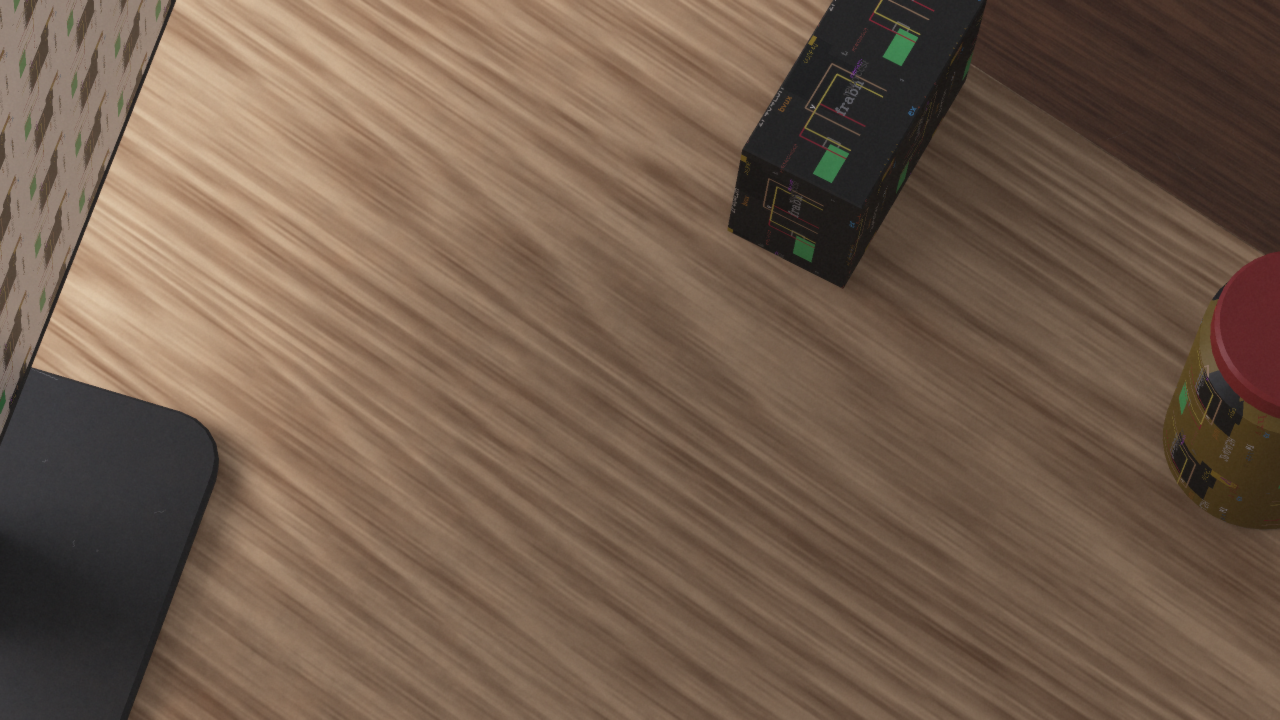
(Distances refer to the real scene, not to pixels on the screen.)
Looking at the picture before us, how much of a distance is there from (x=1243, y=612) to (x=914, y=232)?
0.242 metres

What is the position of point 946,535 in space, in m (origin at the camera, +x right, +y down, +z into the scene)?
(0.142, 0.081, 2.256)

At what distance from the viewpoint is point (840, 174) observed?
2.243 metres

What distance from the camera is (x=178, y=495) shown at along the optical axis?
2227 millimetres

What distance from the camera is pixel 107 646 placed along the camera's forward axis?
86.27 inches

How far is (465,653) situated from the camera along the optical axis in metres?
2.213

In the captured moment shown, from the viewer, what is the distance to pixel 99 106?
2137mm

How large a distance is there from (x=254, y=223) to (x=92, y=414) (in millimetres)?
129

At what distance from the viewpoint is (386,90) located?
7.677 feet

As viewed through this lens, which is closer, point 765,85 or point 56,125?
point 56,125

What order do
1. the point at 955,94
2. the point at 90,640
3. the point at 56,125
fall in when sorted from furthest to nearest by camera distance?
the point at 955,94
the point at 90,640
the point at 56,125

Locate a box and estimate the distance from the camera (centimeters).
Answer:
(851, 128), 225.5 centimeters

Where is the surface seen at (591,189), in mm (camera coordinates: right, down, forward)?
(-23, -81, 2324)

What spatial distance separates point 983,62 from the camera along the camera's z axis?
10.486 feet

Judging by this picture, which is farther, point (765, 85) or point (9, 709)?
point (765, 85)

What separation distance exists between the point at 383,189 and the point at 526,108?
0.269 ft

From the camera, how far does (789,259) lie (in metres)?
2.311

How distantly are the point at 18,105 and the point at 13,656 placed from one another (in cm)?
32.2
